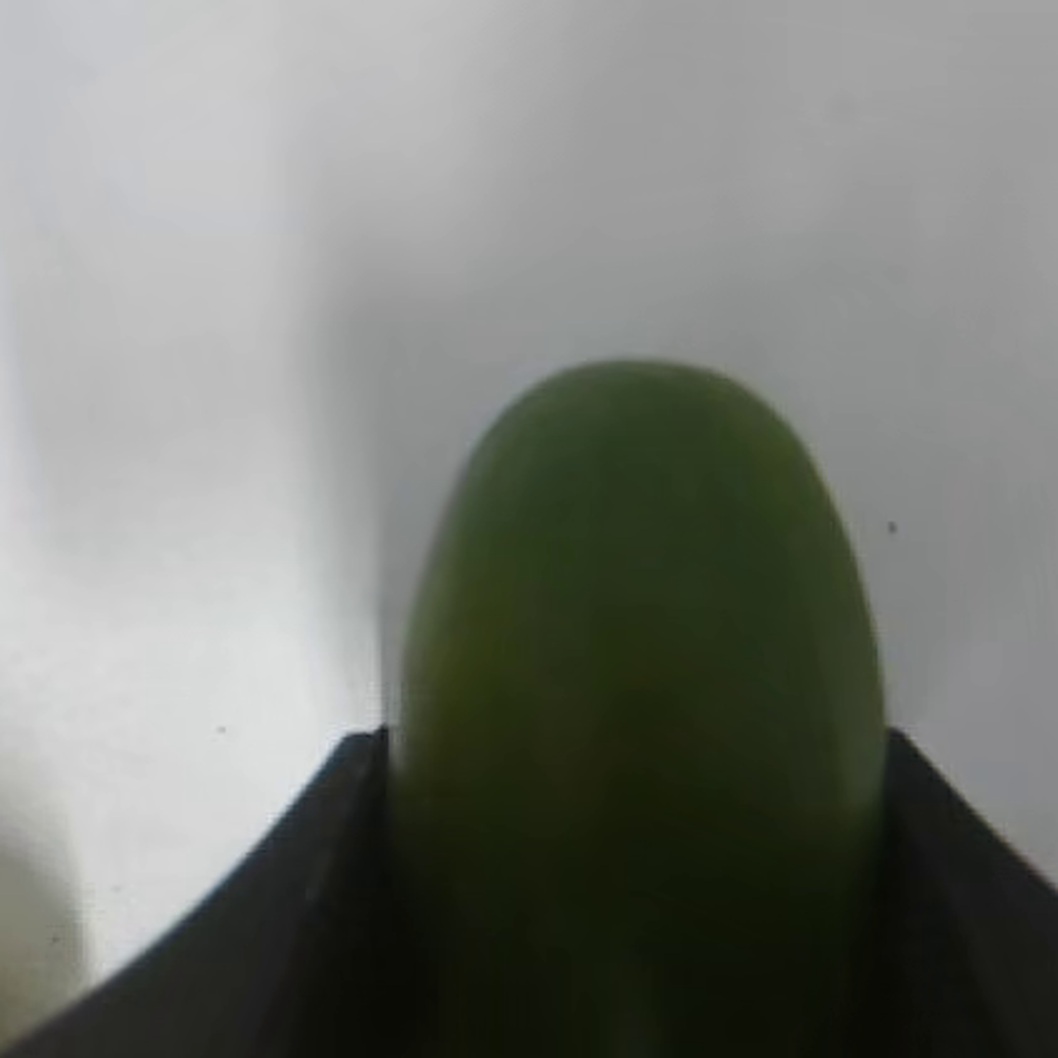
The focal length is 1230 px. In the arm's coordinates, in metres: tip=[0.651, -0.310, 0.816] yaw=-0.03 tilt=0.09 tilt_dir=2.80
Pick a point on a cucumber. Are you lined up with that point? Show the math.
Cucumber: at (628, 750)
Where the gripper would land: (620, 814)
Gap right in the image ≈ 0.002 m
Gap up in the image ≈ 0.024 m
Image right, in the arm's axes = (cos(yaw), sin(yaw)) = (cos(-0.03), sin(-0.03)) = (1.000, -0.030)
Image up, in the arm's axes = (-sin(yaw), cos(yaw)) = (0.030, 1.000)
Move = gap right × image right + gap up × image up = 0.002 × (1.000, -0.030) + 0.024 × (0.030, 1.000) = (0.003, 0.024) m
Goal = tip + move = (0.651, -0.310) + (0.003, 0.024) = (0.654, -0.286) m
Distance to move = √(0.003² + 0.024²) = 0.024 m
Lined up (within 0.02 m)? 0.024 ≥ 0.02, so no
